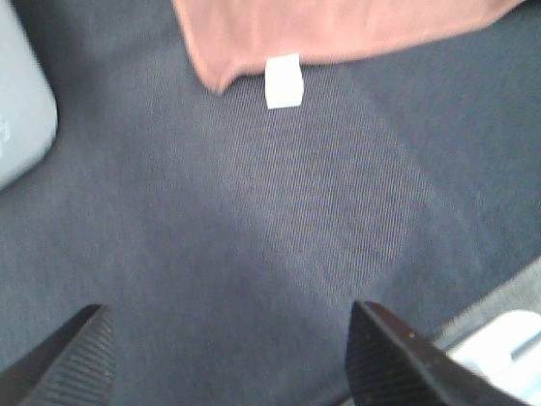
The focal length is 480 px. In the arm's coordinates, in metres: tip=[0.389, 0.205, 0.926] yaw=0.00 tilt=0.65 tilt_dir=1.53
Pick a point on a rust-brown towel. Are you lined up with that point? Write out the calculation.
Rust-brown towel: pixel (232, 36)
Where the gripper would land if lowered vertically: (211, 346)
Error right in the picture ~ 0.011 m
Error up in the picture ~ 0.233 m
Picture right, in the arm's axes = (cos(yaw), sin(yaw)) = (cos(0.00), sin(0.00)) = (1.000, 0.000)
Picture up, in the arm's axes = (-sin(yaw), cos(yaw)) = (0.000, 1.000)
Move = error right * picture right + error up * picture up = 0.011 * (1.000, 0.000) + 0.233 * (0.000, 1.000) = (0.011, 0.233) m
New position = tip + move = (0.389, 0.205) + (0.011, 0.233) = (0.400, 0.438) m
Distance to move = sqrt(0.011**2 + 0.233**2) = 0.233 m
Lined up (within 0.02 m)? 0.233 >= 0.02, so no
